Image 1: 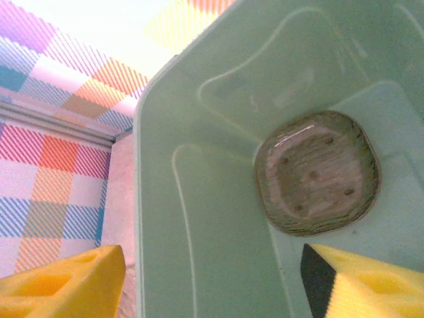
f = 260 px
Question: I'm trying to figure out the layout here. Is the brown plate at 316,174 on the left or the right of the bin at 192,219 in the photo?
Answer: Right

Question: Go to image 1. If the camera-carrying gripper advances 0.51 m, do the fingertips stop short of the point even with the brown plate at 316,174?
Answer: No

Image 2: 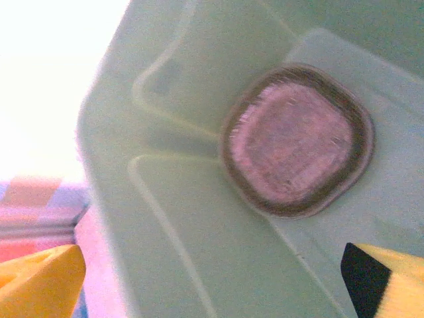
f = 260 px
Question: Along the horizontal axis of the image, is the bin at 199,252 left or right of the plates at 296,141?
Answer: Left

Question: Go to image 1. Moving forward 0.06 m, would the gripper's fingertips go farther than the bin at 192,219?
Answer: No

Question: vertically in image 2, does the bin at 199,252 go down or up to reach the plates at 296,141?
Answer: Up

